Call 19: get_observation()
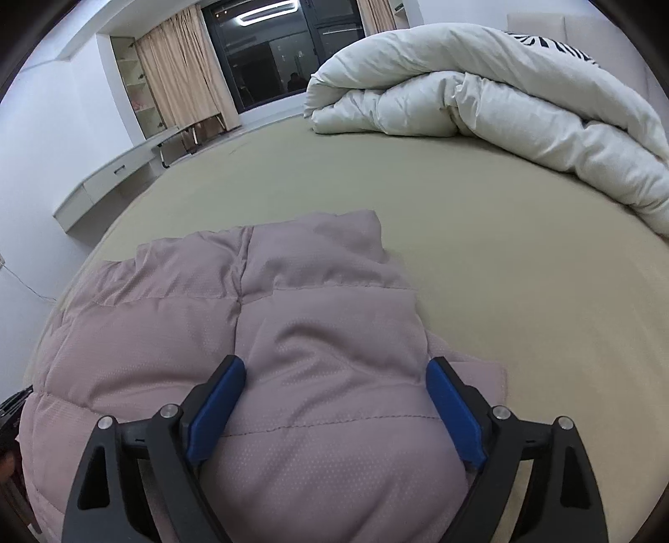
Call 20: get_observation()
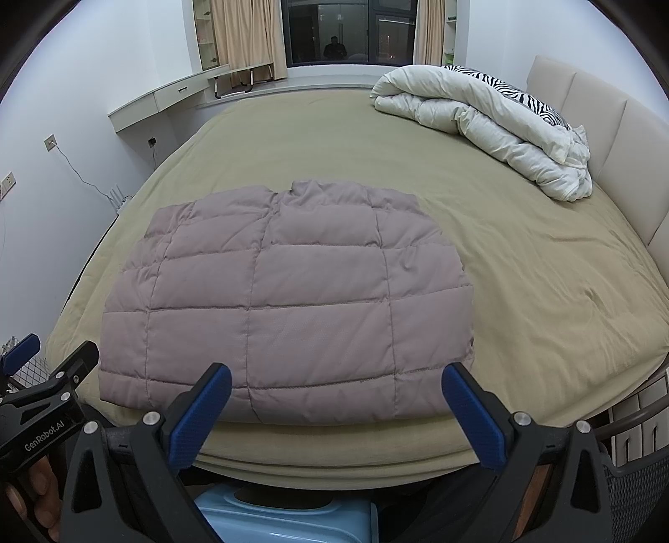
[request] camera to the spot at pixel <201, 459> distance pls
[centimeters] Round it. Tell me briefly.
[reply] 23 centimeters.
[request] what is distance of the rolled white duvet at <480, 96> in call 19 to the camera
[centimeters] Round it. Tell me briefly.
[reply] About 29 centimeters from the camera.
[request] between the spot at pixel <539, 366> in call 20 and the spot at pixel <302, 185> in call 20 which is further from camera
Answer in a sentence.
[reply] The spot at pixel <302, 185> in call 20 is the more distant one.
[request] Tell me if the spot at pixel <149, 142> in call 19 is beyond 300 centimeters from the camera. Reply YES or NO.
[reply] NO
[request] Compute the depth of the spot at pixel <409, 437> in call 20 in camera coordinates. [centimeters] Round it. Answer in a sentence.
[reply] Its depth is about 24 centimeters.
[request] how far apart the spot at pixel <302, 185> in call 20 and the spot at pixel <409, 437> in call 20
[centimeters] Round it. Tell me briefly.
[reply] Somewhere around 36 centimeters.
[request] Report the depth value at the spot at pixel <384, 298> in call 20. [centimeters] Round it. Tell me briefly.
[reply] Close to 25 centimeters.
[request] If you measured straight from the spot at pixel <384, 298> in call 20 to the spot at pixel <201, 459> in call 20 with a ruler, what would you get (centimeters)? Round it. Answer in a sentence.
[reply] My estimate is 29 centimeters.
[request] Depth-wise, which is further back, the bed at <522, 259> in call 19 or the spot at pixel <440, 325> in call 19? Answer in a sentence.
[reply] The farther one is the bed at <522, 259> in call 19.
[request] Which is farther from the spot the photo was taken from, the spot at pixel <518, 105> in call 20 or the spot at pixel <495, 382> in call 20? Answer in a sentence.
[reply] That's the spot at pixel <518, 105> in call 20.
